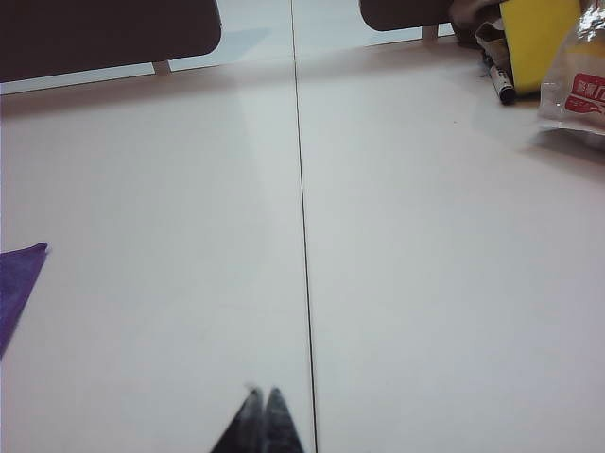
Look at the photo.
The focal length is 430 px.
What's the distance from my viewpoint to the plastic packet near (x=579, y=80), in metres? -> 0.334
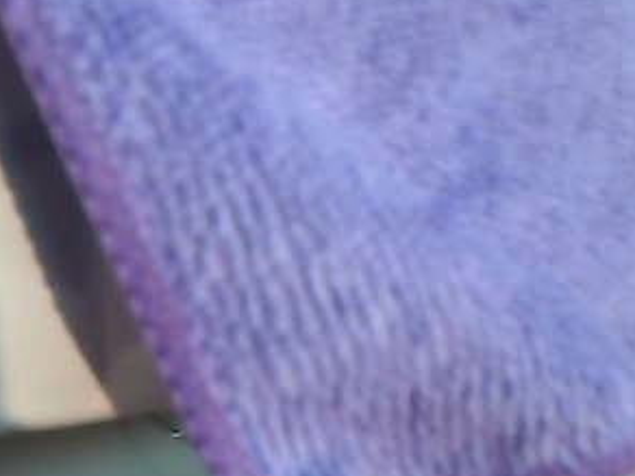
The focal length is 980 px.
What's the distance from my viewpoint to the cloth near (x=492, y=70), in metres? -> 0.132
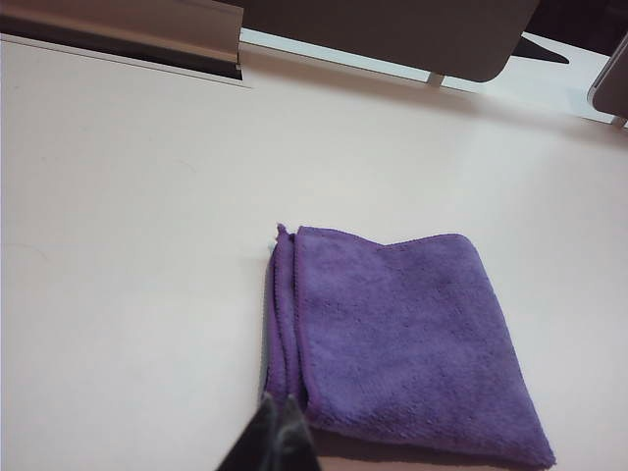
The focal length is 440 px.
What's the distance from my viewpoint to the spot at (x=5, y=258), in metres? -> 0.243
